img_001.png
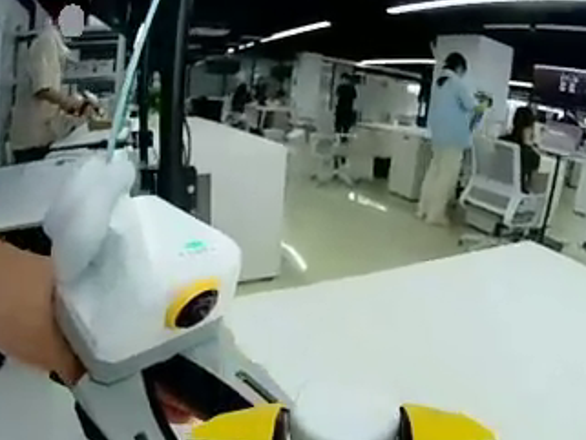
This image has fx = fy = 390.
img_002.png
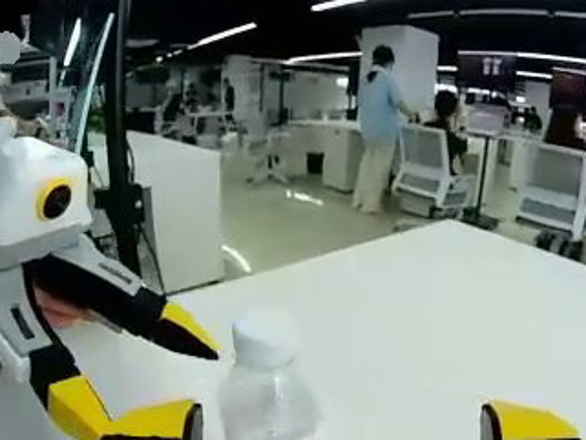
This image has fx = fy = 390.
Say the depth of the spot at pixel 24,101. 3.8 metres, roughly.
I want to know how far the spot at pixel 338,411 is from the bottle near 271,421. Around 0.2 metres, point to point.
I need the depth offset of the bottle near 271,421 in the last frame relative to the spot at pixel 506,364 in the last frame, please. Approximately -0.2 metres.
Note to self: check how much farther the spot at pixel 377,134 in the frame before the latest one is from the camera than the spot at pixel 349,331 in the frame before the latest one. By about 4.3 metres.
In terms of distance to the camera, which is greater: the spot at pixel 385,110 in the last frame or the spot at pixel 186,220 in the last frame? The spot at pixel 385,110 in the last frame sits farther back.
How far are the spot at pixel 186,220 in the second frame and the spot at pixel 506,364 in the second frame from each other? 1.8 metres or so.
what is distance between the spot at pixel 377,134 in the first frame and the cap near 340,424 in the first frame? 4.9 metres or so.
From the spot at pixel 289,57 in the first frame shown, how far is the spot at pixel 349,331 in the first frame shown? Just about 5.3 metres.
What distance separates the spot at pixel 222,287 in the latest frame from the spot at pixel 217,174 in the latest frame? The distance is about 1.5 metres.
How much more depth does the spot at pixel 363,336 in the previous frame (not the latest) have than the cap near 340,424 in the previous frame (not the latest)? That's about 0.3 metres.
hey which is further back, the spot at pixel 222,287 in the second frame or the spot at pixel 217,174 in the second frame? The spot at pixel 217,174 in the second frame sits farther back.
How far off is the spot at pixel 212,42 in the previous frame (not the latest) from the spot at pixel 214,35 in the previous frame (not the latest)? Estimated: 0.1 metres.
